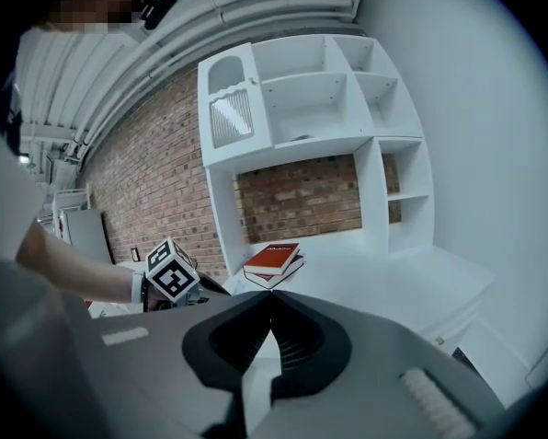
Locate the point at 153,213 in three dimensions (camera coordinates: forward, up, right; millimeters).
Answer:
(989, 60, -1055)

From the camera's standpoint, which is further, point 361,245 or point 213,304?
point 361,245

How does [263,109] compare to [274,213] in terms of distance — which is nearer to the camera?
[263,109]

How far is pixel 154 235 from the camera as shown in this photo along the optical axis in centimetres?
102.2

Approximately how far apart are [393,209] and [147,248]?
2048 millimetres

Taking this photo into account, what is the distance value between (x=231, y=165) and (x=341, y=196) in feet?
2.048

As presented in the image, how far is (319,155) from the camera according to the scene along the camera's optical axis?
2.118ft

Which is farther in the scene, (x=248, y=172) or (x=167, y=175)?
(x=167, y=175)

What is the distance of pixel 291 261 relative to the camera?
1.845 ft

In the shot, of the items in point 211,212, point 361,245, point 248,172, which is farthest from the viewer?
point 211,212

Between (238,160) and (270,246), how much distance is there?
0.435m

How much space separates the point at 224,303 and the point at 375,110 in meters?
1.068

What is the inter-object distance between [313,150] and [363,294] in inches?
23.01

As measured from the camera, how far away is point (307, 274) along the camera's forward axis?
52.5 cm

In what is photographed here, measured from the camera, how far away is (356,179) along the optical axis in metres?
0.738

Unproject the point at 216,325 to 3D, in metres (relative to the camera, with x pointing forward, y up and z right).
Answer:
(0.054, -0.050, -0.027)

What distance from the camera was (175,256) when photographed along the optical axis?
185 mm

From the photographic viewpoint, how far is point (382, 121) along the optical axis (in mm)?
592

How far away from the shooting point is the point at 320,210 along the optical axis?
799 mm

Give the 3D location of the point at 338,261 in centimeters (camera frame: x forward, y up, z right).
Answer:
(56.9, -18.6, 28.6)

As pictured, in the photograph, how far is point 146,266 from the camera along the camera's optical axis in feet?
0.586

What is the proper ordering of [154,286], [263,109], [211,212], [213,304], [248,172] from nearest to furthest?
[213,304], [154,286], [263,109], [248,172], [211,212]

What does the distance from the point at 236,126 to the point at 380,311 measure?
772 mm
